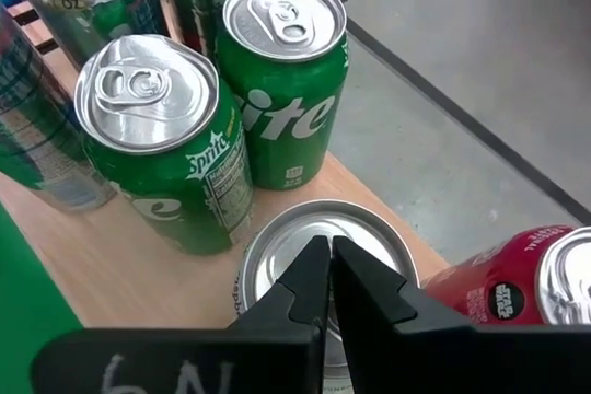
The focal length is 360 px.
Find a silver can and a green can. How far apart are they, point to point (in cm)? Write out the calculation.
Silver can: pixel (329, 218), depth ~ 11.9 cm
Green can: pixel (157, 109), depth ~ 12.5 cm
Offset in the image plane ~ 7.1 cm
Depth offset = 12.5 - 11.9 = 0.6 cm
Total distance = sqrt(offset in the image plane**2 + depth offset**2) = sqrt(7.1**2 + 0.6**2) = 7.1 cm
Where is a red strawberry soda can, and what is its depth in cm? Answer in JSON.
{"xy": [568, 275], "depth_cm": 11.0}
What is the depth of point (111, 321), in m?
0.207
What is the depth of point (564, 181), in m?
1.427
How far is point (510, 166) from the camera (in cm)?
143.7
